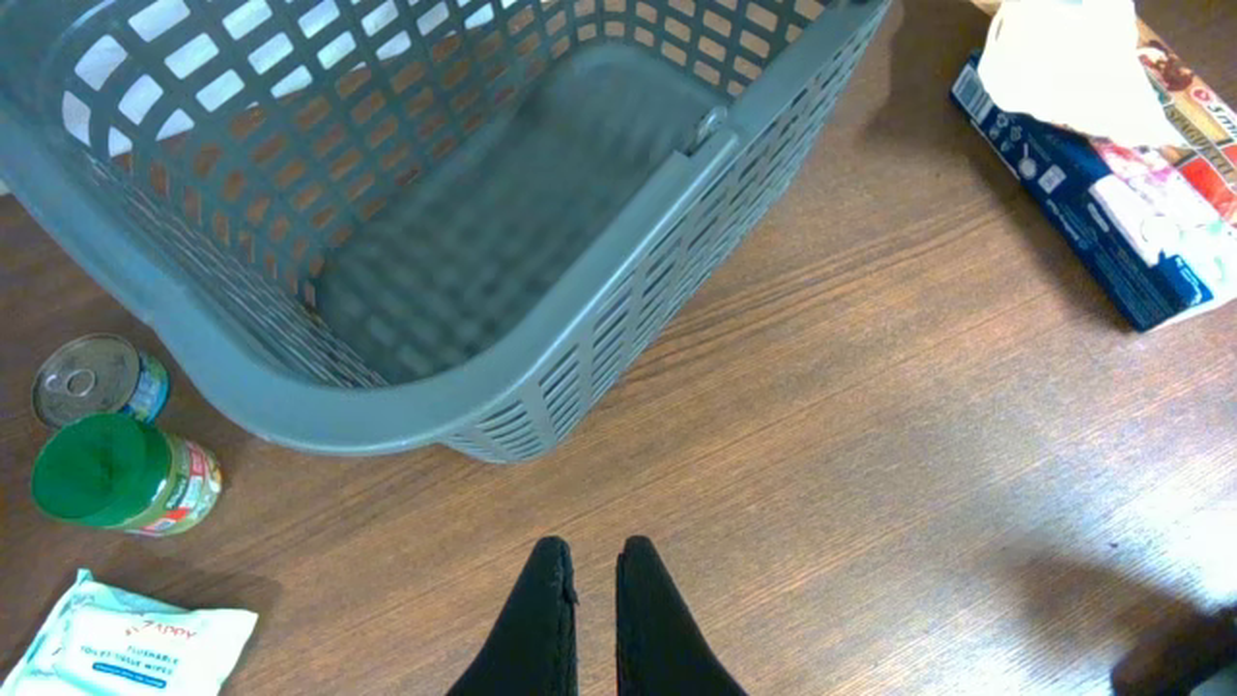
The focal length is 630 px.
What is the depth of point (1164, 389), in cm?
46.5
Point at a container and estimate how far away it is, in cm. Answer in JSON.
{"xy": [130, 480], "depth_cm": 37.3}
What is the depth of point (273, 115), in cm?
37.2
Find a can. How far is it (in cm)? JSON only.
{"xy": [101, 377], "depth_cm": 44.8}
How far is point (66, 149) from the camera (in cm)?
22.2
